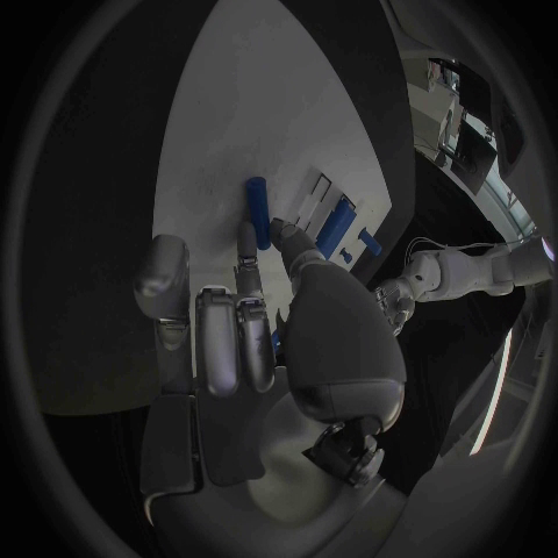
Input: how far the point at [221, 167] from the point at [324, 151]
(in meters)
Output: 0.096 m.
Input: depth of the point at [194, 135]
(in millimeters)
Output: 70 mm.
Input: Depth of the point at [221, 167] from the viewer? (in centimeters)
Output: 9.1 cm.
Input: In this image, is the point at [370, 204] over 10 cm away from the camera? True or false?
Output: True.
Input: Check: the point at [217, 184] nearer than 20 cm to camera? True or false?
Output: True.
